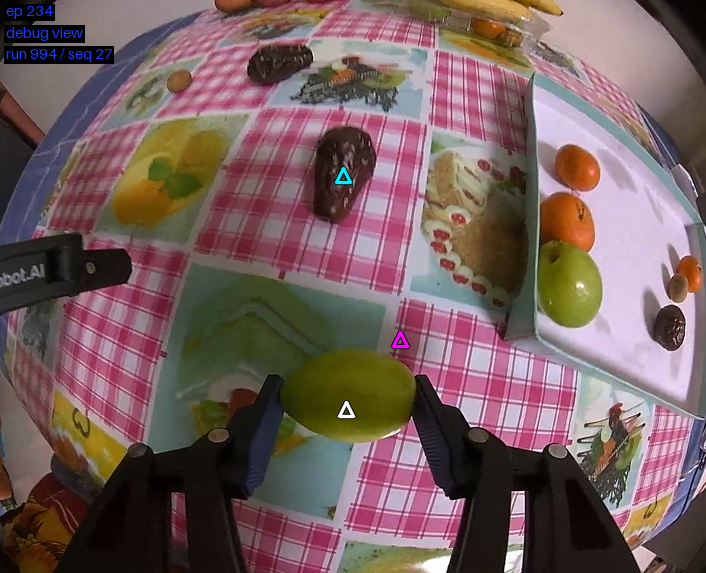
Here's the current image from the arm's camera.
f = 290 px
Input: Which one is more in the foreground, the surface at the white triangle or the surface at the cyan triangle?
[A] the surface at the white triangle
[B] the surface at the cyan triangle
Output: A
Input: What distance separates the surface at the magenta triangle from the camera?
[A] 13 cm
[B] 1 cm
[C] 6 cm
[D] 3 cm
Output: A
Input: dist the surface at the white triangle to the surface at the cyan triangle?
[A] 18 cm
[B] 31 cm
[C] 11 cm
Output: C
